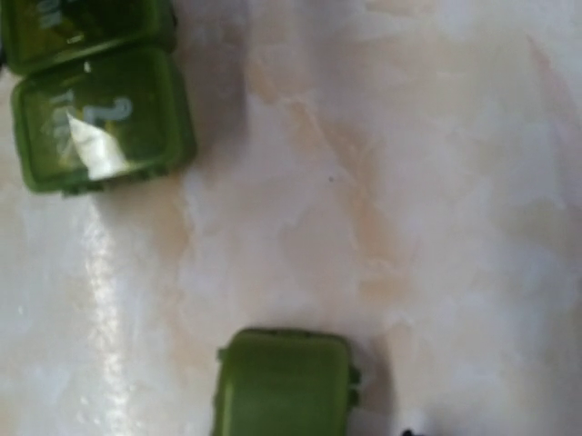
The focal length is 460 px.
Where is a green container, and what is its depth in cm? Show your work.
Pixel: (285, 381)
Endpoints: (218, 382), (356, 382)
Span in the image = 356 - 218 = 138 px
True span ≈ 2.9 cm
Depth = focal length · true span / span in the image = 460 · 2.9 / 138 = 9.7 cm
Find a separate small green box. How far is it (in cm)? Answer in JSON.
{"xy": [102, 120], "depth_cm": 10.2}
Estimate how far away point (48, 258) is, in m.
0.12
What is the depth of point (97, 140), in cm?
10.2
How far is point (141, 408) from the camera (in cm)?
10.8
